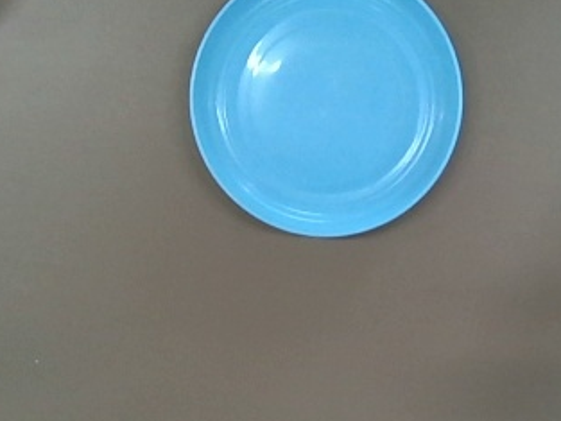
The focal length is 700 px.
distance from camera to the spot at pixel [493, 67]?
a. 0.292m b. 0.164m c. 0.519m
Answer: c. 0.519m
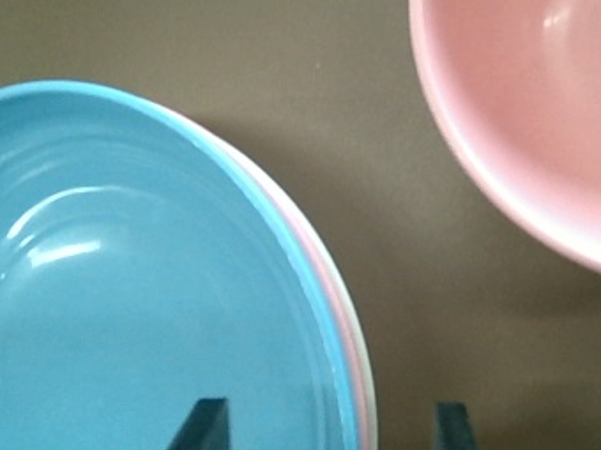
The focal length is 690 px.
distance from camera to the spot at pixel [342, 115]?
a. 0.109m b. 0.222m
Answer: b. 0.222m
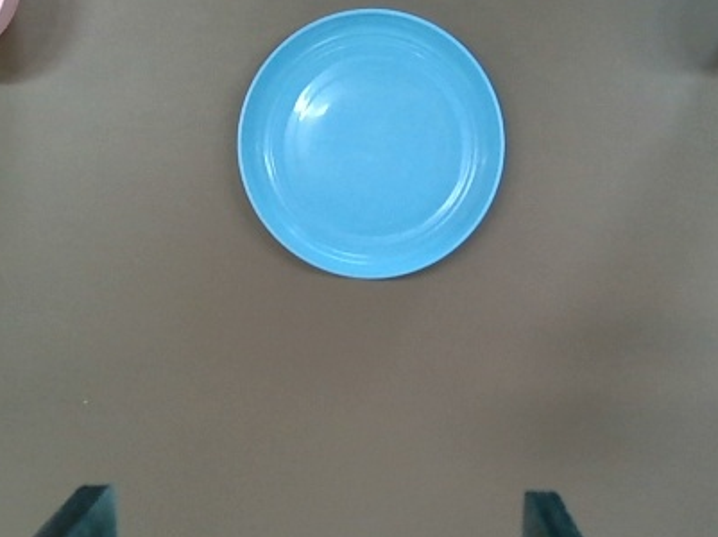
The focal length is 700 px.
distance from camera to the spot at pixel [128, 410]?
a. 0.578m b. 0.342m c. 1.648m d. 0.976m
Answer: a. 0.578m
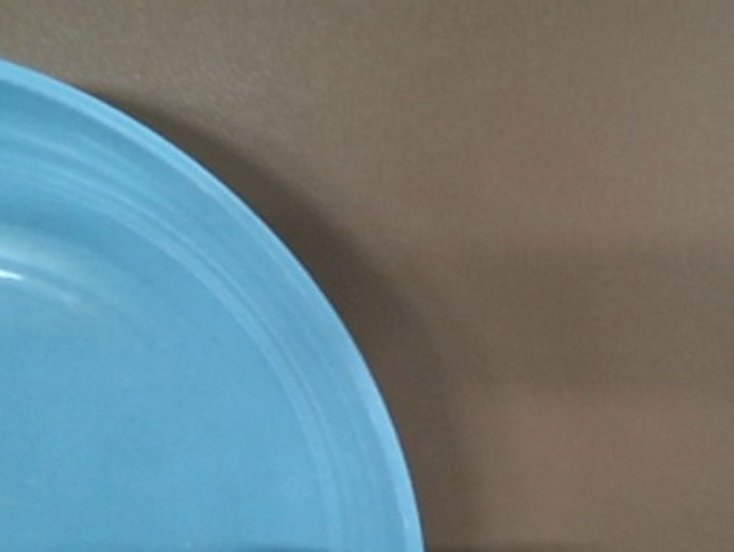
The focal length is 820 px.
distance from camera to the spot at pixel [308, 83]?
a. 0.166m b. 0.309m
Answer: a. 0.166m
